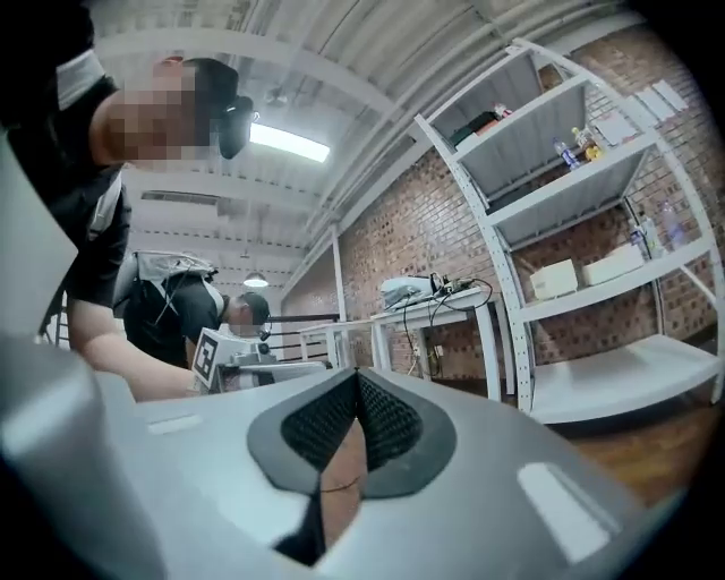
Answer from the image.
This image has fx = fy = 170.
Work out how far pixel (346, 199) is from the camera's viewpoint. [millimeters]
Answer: 2489 millimeters
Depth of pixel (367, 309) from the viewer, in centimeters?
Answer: 219.0 centimeters
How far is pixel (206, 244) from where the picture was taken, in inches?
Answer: 106.1 inches
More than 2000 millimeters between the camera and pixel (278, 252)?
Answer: yes
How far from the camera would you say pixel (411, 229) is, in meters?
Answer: 1.657 meters
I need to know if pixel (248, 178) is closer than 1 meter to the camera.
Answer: no
